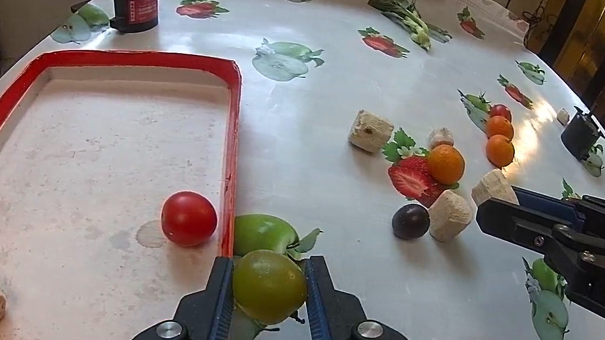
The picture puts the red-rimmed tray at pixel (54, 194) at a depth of 0.199 metres.
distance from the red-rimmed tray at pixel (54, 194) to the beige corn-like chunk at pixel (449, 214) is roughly 0.278 metres
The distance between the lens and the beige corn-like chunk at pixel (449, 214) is 0.213 metres.
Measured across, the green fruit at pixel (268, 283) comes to 0.025 metres.
